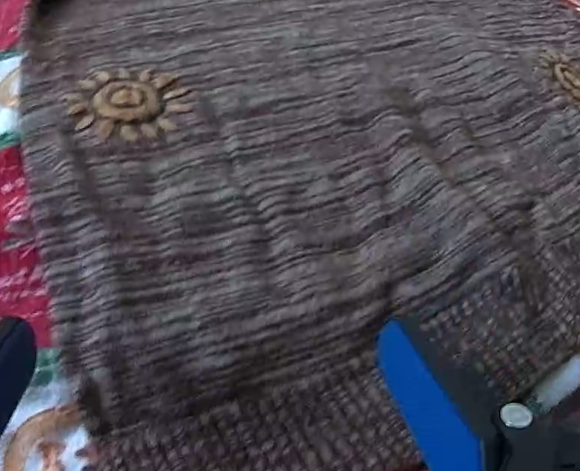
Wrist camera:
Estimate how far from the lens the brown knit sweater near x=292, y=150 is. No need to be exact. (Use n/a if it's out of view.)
181 millimetres
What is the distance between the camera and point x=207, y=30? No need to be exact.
227 millimetres
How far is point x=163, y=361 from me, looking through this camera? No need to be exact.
129 millimetres
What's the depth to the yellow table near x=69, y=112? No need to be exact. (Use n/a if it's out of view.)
n/a
